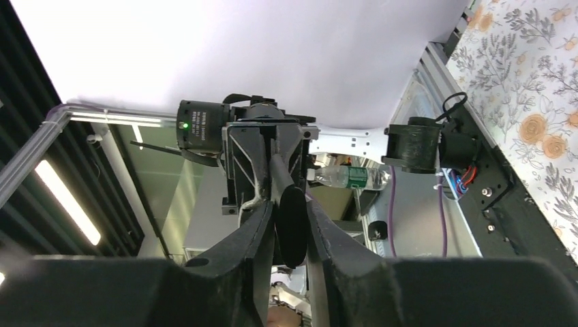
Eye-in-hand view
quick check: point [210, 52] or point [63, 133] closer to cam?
Going with point [210, 52].

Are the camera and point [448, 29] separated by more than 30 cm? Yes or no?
Yes

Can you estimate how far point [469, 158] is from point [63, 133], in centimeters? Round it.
Estimated: 301 cm.

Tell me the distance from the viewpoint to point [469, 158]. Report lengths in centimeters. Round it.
Close to 47 cm.

